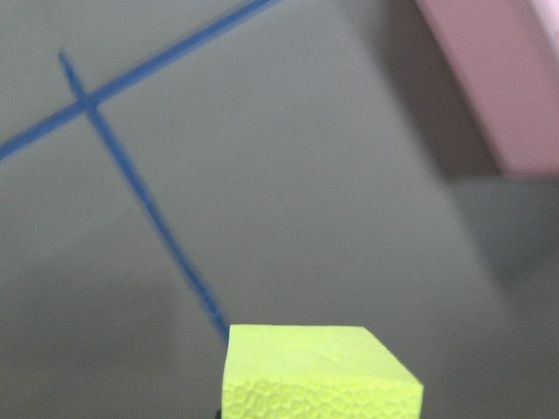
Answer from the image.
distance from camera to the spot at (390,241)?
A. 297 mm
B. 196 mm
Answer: A
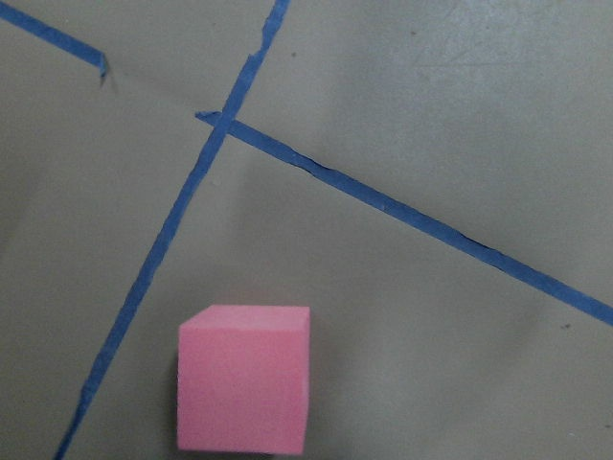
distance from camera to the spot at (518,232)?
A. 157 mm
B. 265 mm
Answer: B
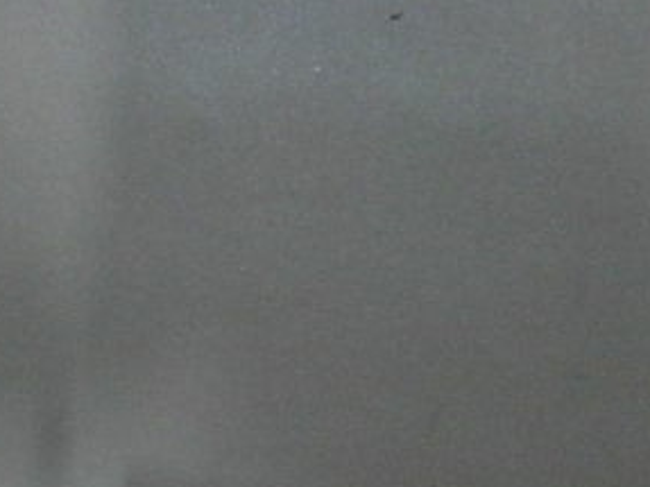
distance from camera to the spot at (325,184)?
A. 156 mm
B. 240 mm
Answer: B
